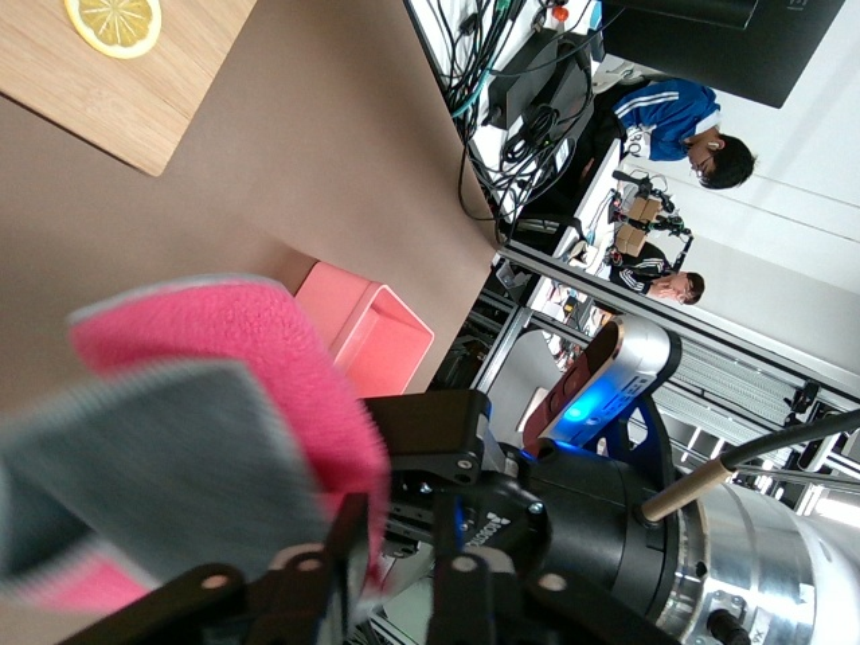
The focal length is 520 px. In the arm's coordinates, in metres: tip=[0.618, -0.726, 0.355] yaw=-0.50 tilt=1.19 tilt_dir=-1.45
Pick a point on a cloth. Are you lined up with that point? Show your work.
Cloth: pixel (159, 470)
Spot straight below the gripper: (327, 473)
Error right in the picture ~ -0.031 m
Error up in the picture ~ 0.011 m
Picture right, in the arm's axes = (cos(yaw), sin(yaw)) = (cos(-0.50), sin(-0.50)) = (0.878, -0.479)
Picture up, in the arm's axes = (-sin(yaw), cos(yaw)) = (0.479, 0.878)
Move = error right * picture right + error up * picture up = -0.031 * (0.878, -0.479) + 0.011 * (0.479, 0.878) = (-0.022, 0.025) m
Target = tip + move = (0.618, -0.726) + (-0.022, 0.025) = (0.596, -0.701) m
Length of the move = sqrt((-0.022)**2 + 0.025**2) = 0.033 m
Lined up (within 0.02 m)? 0.033 >= 0.02, so no
